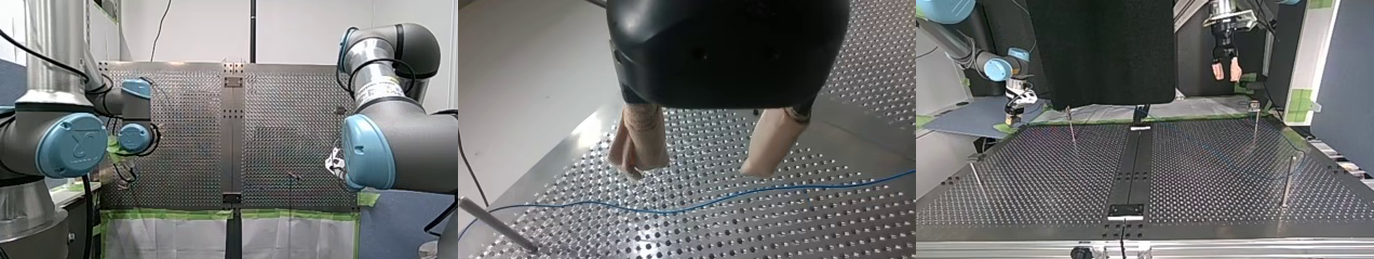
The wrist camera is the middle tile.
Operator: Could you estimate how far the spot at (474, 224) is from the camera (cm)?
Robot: 50.2
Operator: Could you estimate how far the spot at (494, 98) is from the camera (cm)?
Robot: 165.2
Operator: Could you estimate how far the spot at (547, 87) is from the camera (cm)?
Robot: 166.6
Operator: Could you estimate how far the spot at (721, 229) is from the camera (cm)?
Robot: 46.6
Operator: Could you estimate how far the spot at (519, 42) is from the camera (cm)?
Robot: 191.0
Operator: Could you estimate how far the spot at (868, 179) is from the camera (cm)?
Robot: 49.1
